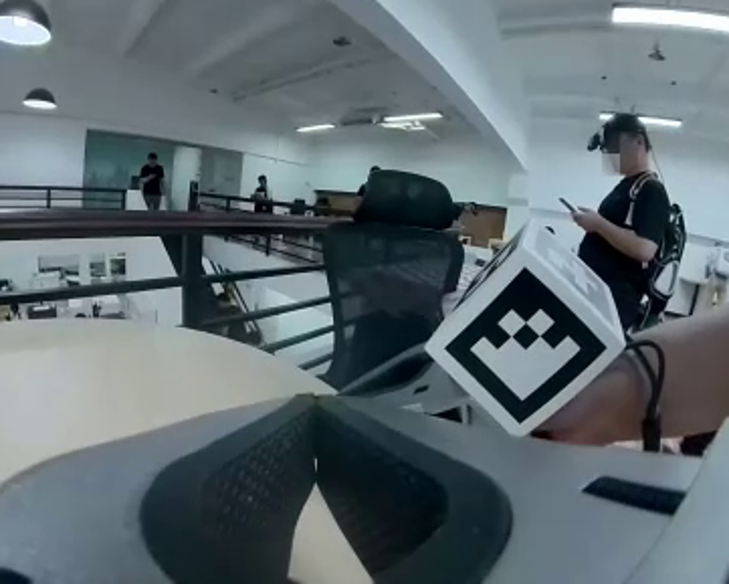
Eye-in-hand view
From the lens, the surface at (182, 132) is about 5.01 metres away.
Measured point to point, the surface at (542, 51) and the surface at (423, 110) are 2.72 metres apart.
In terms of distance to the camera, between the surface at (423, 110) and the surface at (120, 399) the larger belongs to the surface at (423, 110).
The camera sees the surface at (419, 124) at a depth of 5.33 metres.
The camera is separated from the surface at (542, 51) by 3.03 metres.
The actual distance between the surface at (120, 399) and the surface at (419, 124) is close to 6.16 metres.
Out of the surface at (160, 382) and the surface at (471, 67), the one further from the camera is the surface at (471, 67).
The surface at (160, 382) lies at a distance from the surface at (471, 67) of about 3.09 metres.
